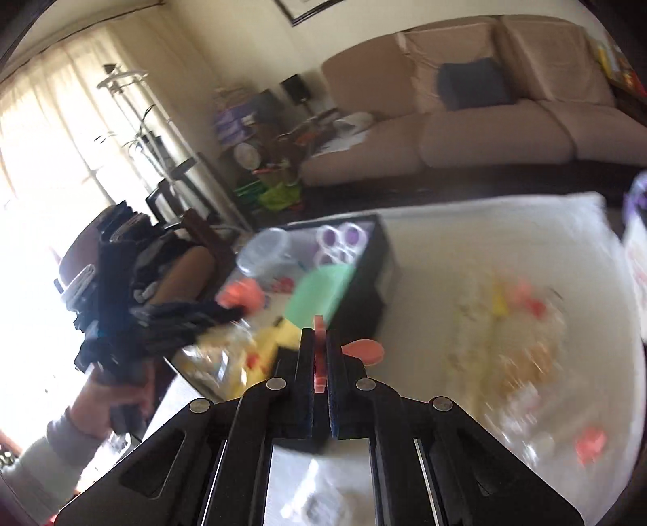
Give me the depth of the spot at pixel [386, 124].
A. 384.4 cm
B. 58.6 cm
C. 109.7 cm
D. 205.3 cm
C
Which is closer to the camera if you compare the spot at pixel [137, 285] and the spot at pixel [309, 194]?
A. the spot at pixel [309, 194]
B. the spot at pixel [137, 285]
B
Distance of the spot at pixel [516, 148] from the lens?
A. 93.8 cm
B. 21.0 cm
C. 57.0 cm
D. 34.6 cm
C
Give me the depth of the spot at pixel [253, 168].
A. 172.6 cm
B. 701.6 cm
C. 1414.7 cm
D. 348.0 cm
A
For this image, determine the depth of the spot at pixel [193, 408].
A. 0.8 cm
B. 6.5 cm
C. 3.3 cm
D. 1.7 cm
B
